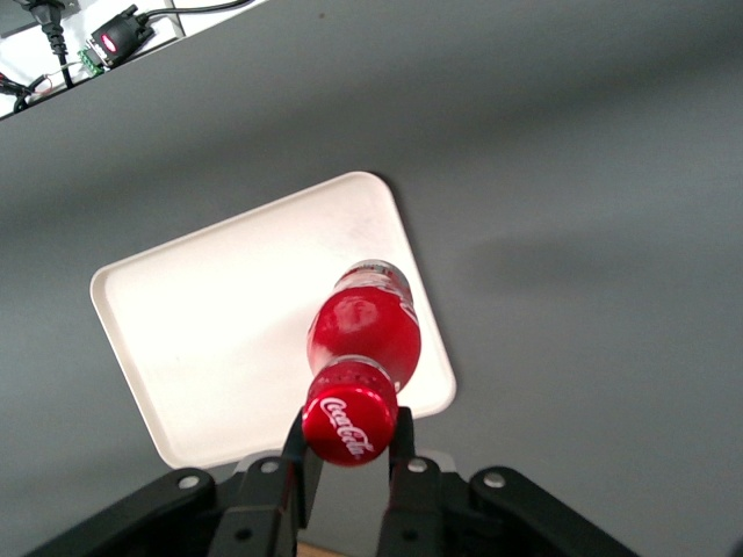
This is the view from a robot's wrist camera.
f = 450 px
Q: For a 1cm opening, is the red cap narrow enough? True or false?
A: false
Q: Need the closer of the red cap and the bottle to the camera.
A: the red cap
